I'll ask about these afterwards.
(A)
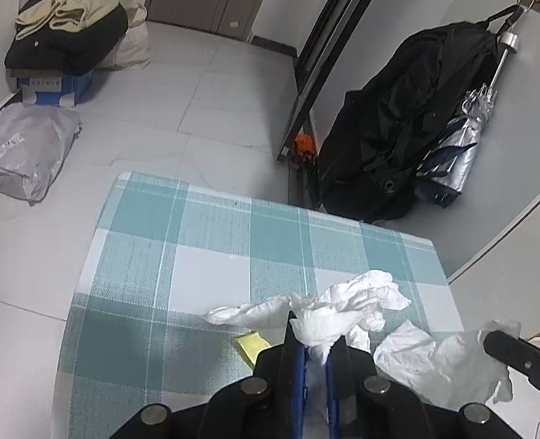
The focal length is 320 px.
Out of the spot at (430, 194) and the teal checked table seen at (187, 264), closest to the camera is the teal checked table seen at (187, 264).
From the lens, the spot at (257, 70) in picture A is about 177.6 centimetres away.
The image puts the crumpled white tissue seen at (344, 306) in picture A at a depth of 11.4 centimetres.
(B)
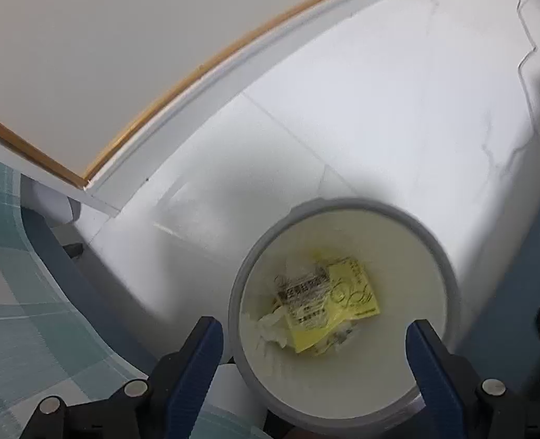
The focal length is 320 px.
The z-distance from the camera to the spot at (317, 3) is 43.5 centimetres.
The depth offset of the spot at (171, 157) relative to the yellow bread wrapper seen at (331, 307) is 9.5 centimetres.
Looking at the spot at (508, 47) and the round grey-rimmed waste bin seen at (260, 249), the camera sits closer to the round grey-rimmed waste bin seen at (260, 249).
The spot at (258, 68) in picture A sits 180.8 centimetres from the camera.
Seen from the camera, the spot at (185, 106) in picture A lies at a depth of 126.2 centimetres.
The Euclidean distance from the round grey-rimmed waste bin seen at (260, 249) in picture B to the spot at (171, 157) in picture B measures 32.3 centimetres.
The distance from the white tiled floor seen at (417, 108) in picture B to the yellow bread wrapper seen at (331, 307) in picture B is 39.4 centimetres.
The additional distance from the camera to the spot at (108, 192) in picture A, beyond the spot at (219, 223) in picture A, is 50.6 centimetres.
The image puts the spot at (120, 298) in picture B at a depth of 46.1 centimetres.
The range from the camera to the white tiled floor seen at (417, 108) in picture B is 52.6 centimetres.
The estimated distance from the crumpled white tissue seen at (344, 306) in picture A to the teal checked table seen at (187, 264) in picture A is 20.7 centimetres.
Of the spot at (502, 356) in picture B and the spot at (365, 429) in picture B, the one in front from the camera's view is the spot at (365, 429) in picture B.
